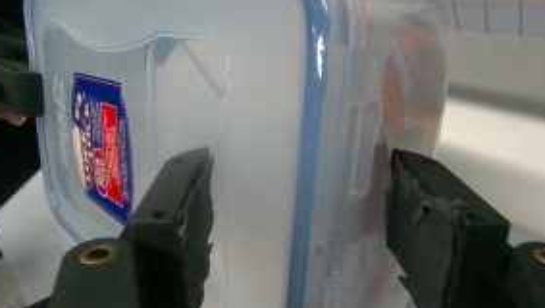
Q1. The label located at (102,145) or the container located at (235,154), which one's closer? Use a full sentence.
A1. Between the container located at (235,154) and the label located at (102,145), the one more in the foreground is the container.

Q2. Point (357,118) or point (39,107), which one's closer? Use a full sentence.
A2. Between point (39,107) and point (357,118), the one more in the foreground is point (357,118).

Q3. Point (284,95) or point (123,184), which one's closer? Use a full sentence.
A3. Between point (123,184) and point (284,95), the one more in the foreground is point (284,95).

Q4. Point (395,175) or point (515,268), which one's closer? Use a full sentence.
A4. Between point (515,268) and point (395,175), the one more in the foreground is point (515,268).

